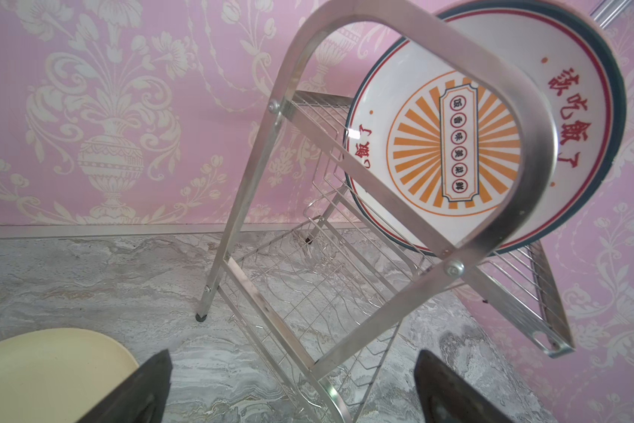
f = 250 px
Please find the distance between the cream plate at pixel 25,384 and the gripper's fingertips. Report lengths in millimetres.

349 millimeters

Describe the move, relative to the hand, that would put the fingertips at the dish rack at pixel 247,186. Report lengths in millimetres.

left: 40 millimeters / up: 7 millimeters / forward: 167 millimeters

